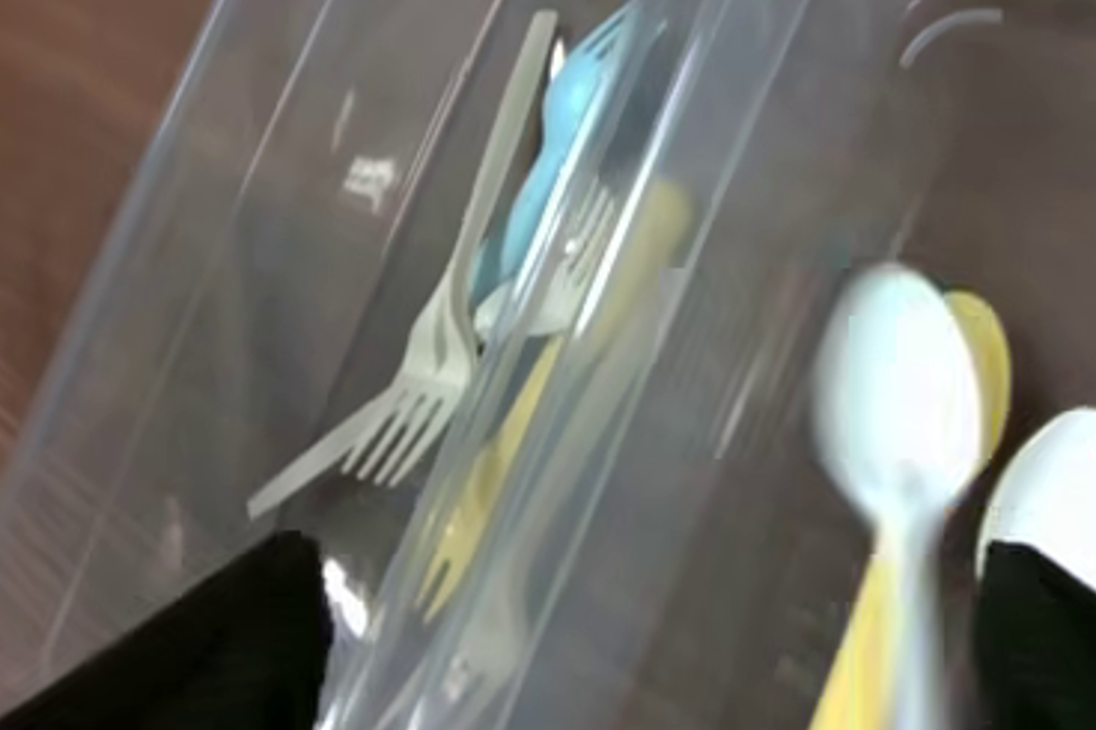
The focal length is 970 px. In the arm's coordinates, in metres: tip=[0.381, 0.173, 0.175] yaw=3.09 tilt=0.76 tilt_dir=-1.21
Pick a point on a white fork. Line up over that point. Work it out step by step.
White fork: at (391, 430)
Going straight down, the gripper lands at: (888, 519)
Gap right in the picture ≈ -0.153 m
Gap up in the picture ≈ 0.024 m
Picture right, in the arm's axes = (cos(yaw), sin(yaw)) = (cos(3.09), sin(3.09)) = (-0.999, 0.052)
Picture up, in the arm's axes = (-sin(yaw), cos(yaw)) = (-0.052, -0.999)
Move = gap right * picture right + gap up * picture up = -0.153 * (-0.999, 0.052) + 0.024 * (-0.052, -0.999) = (0.152, -0.032) m
Goal = tip + move = (0.381, 0.173) + (0.152, -0.032) = (0.533, 0.141) m
Length of the move = sqrt(0.152^2 + (-0.032)^2) = 0.155 m
Lined up already (within 0.02 m)? 0.155 >= 0.02, so no
